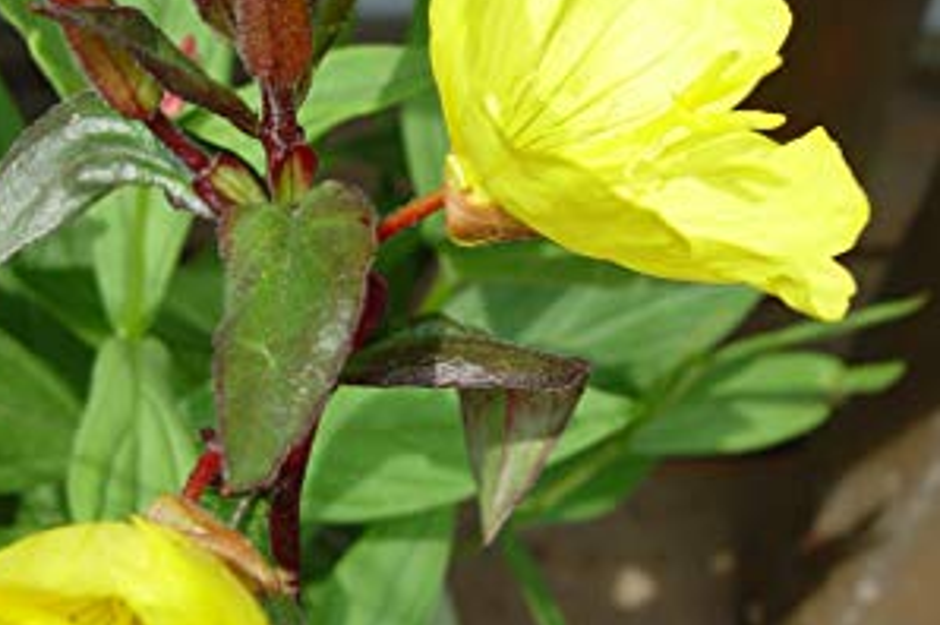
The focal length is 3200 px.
Measure the red-tinged leaf at (285, 320) for me, longest side. approx. 24 mm
What depth would a depth sensor at the camera report for the red-tinged leaf at (285, 320)? approx. 237 mm
